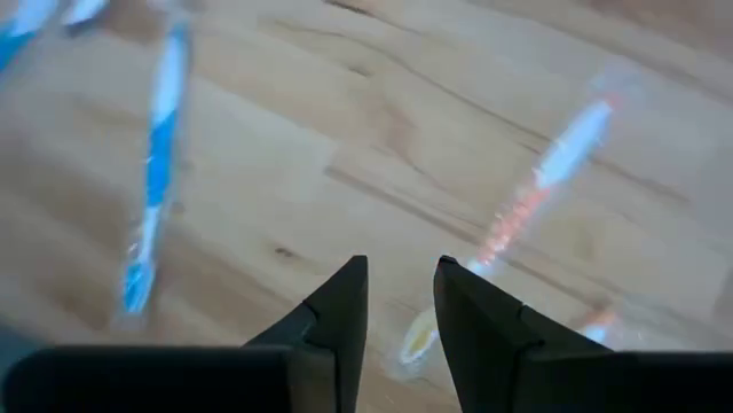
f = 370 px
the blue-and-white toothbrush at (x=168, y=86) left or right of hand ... Left
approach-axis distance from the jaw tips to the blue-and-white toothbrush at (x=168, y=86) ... 157 millimetres
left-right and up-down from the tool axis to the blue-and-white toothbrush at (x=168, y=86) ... 140 millimetres left, then 45 millimetres up
